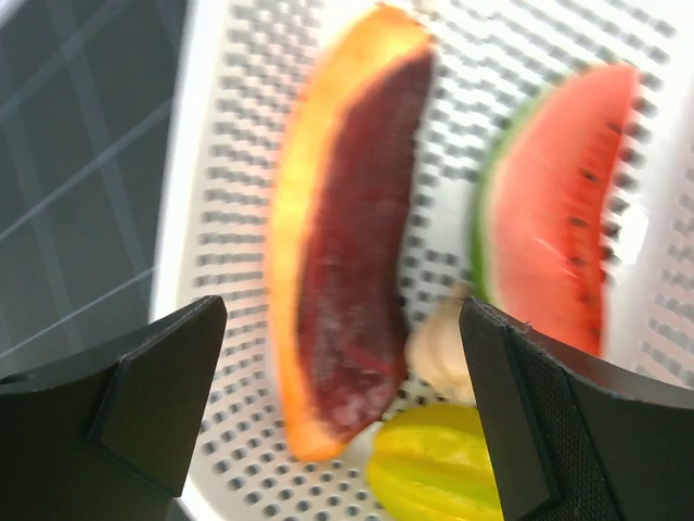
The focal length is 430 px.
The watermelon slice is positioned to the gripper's right.
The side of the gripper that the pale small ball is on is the right.
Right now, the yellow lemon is 10.4 cm from the gripper tips.
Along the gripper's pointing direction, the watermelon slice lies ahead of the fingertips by 5.8 cm.
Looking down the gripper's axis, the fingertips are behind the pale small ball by 1.8 cm.
